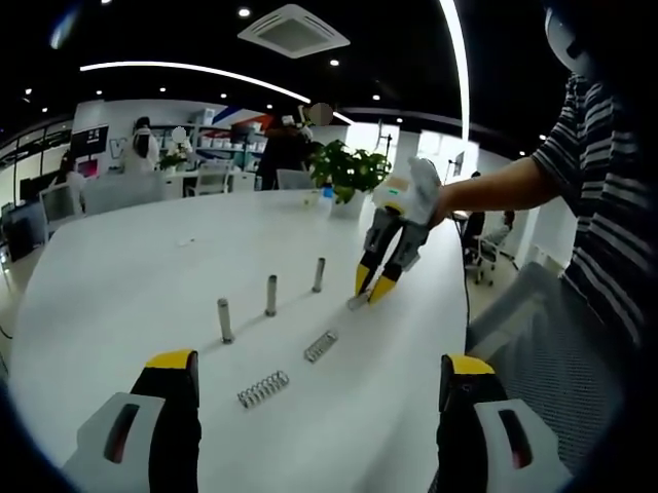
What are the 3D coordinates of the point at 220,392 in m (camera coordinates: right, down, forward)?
(-0.098, 0.130, 0.157)

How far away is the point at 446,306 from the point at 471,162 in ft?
16.810

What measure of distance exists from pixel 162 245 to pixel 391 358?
1.681ft

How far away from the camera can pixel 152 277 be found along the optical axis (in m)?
0.290

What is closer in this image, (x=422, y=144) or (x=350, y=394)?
(x=350, y=394)

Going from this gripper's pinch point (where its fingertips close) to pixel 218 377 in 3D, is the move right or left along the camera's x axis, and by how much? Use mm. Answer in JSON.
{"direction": "left", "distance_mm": 109}

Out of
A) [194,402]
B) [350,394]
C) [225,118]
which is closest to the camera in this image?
[194,402]

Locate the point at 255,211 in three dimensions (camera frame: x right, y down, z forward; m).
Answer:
(-0.271, -0.170, 0.809)

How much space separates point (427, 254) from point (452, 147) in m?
4.943

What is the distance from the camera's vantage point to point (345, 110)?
15.967ft

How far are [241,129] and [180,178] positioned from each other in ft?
5.901

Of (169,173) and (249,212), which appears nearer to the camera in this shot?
(249,212)

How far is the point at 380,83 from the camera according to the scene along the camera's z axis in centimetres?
329.1

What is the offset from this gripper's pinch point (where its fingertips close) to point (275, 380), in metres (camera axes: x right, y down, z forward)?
(-0.052, 0.065, 0.068)

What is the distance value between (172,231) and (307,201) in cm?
55.6

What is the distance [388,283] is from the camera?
28.3 cm

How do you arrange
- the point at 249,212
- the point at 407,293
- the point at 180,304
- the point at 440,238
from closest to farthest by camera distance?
the point at 180,304 → the point at 407,293 → the point at 249,212 → the point at 440,238

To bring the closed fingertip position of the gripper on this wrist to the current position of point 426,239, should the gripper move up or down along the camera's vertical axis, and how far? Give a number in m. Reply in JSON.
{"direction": "up", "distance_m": 0.078}

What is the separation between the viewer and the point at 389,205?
0.807 ft

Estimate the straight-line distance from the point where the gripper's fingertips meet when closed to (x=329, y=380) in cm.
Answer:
10.9

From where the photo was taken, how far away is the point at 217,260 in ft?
1.290

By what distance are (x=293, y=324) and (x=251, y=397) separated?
12.5 centimetres

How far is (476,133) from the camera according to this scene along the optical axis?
3.481 meters

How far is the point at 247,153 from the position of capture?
3874 mm

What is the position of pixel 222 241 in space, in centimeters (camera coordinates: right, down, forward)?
(-24.5, -3.0, 48.2)

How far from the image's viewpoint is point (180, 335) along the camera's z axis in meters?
0.206

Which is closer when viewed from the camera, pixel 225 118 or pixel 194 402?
pixel 194 402
